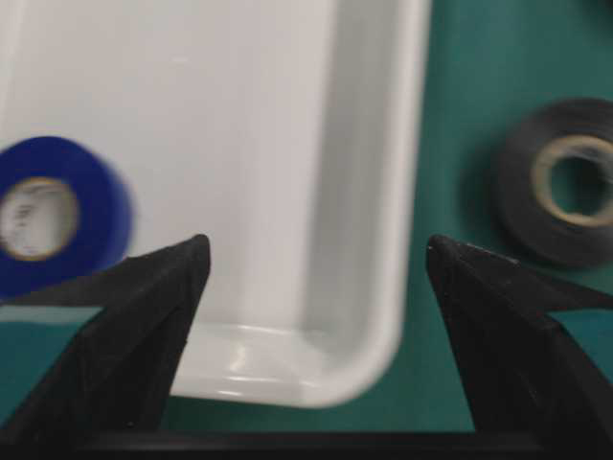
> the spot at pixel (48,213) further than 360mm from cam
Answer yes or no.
no
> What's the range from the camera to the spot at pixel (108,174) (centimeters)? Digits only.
27
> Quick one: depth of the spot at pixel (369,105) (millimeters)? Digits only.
272
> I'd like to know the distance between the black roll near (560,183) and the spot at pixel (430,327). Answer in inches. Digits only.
3
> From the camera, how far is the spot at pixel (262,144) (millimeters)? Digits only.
278
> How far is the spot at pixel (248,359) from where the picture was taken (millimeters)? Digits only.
242
